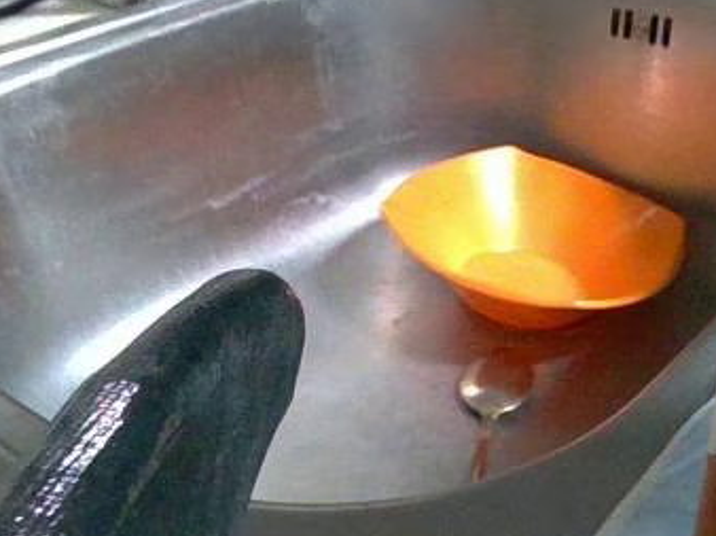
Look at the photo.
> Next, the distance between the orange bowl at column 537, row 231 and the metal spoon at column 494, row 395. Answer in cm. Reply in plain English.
Going straight from the orange bowl at column 537, row 231 to the metal spoon at column 494, row 395 covers 15.4cm.
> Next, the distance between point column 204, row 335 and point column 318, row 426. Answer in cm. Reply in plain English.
Going straight from point column 204, row 335 to point column 318, row 426 covers 39.4cm.
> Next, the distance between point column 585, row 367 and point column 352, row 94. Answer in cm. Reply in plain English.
Going straight from point column 585, row 367 to point column 352, row 94 covers 25.7cm.
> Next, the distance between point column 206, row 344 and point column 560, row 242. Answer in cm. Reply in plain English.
Going straight from point column 206, row 344 to point column 560, row 242 covers 53.2cm.
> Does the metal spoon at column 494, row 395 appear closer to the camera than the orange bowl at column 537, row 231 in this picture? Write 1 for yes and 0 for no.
1
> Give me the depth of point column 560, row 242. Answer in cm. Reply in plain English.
The depth at point column 560, row 242 is 59.3cm.
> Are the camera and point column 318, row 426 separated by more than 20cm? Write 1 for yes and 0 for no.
1
